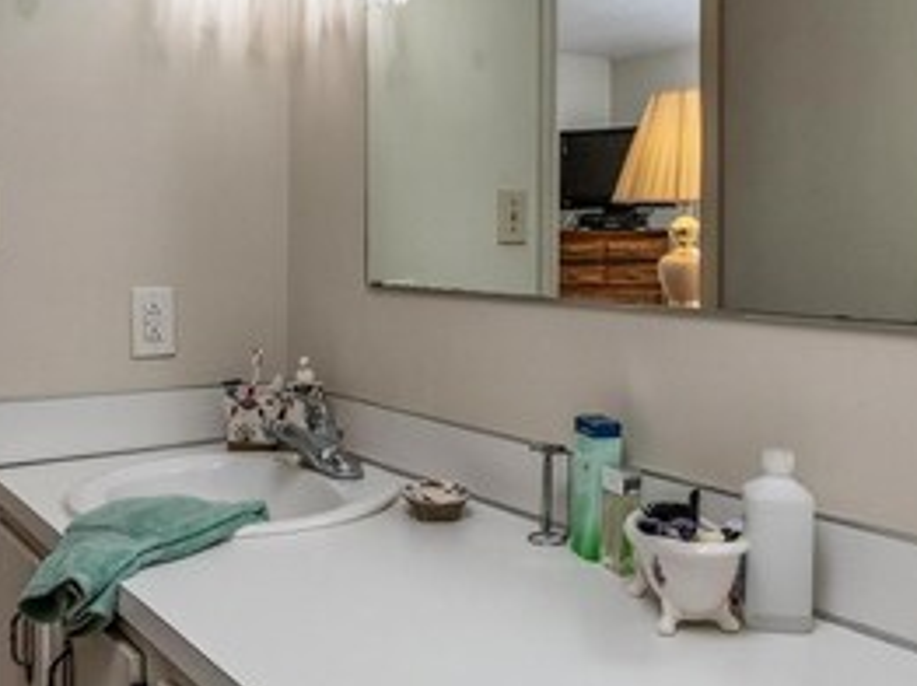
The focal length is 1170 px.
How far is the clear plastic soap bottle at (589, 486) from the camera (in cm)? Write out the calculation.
Edge pixels: (601, 413), (585, 559)
Physical size ~ 16.5 cm
Size in pixels = sqrt((601 - 585)**2 + (559 - 413)**2) = 147 px
Distance from the camera = focal length * physical size / size in pixels = 1170 * 16.5 / 147 = 131.3 cm
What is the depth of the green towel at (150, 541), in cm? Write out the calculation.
Edge pixels: (17, 612), (266, 508)
Physical size ~ 29.3 cm
Size in pixels = sqrt((266 - 17)**2 + (612 - 508)**2) = 270 px
Distance from the camera = focal length * physical size / size in pixels = 1170 * 29.3 / 270 = 127.0 cm
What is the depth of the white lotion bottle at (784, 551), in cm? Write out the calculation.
Edge pixels: (779, 449), (779, 632)
Physical size ~ 16.8 cm
Size in pixels = 632 - 449 = 183 px
Distance from the camera = focal length * physical size / size in pixels = 1170 * 16.8 / 183 = 107.4 cm
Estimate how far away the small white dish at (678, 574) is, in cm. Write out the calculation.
Edge pixels: (630, 546), (747, 546)
Physical size ~ 10.7 cm
Size in pixels = 747 - 630 = 117 px
Distance from the camera = focal length * physical size / size in pixels = 1170 * 10.7 / 117 = 107.0 cm
